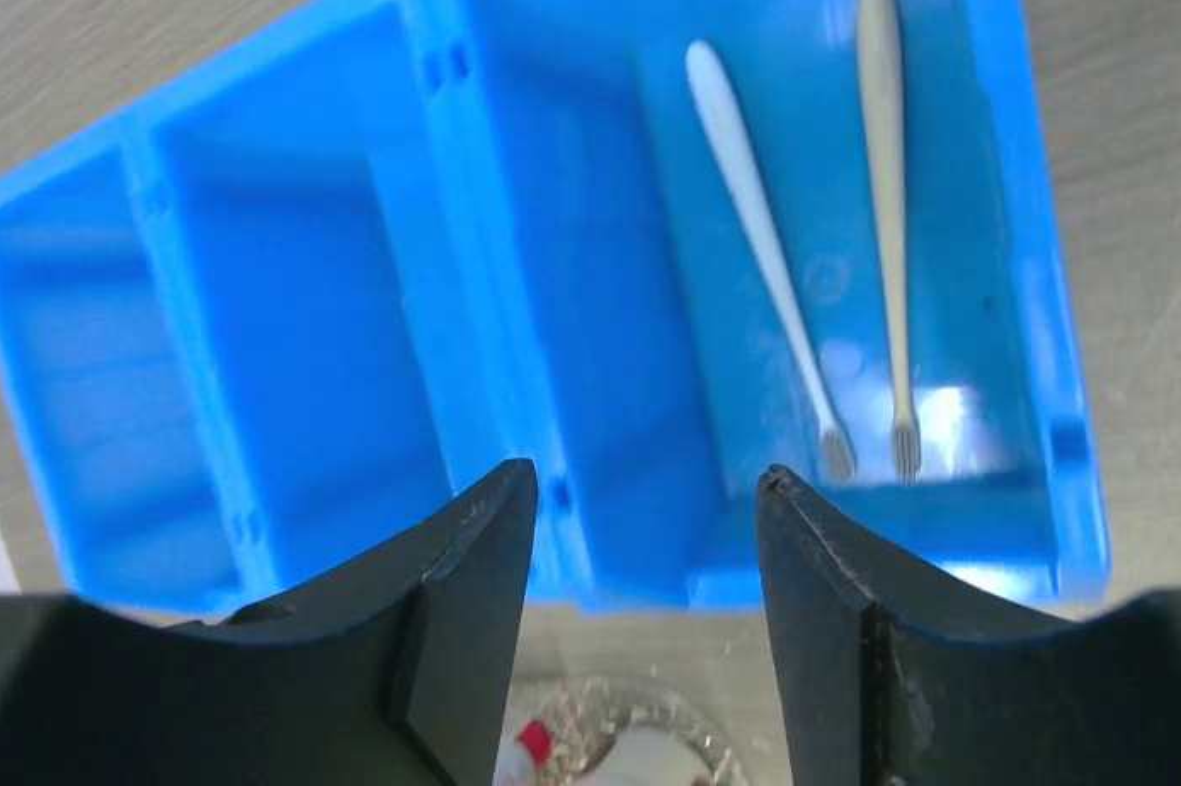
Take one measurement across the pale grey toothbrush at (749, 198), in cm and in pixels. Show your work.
Physical span ≈ 18.3 cm
Edge pixels: (694, 43), (850, 479)
Span in the image = √((850 − 694)² + (479 − 43)²) = 463 px
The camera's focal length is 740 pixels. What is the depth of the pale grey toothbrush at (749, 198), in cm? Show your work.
Depth = focal length × physical span / span in the image = 740 × 18.3 / 463 = 29.2 cm
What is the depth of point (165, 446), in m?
0.411
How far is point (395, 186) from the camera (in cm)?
37.0
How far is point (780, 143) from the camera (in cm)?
28.9
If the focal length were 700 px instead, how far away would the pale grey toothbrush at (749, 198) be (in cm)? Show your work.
Depth = focal length × physical span / span in the image = 700 × 18.3 / 463 = 27.7 cm
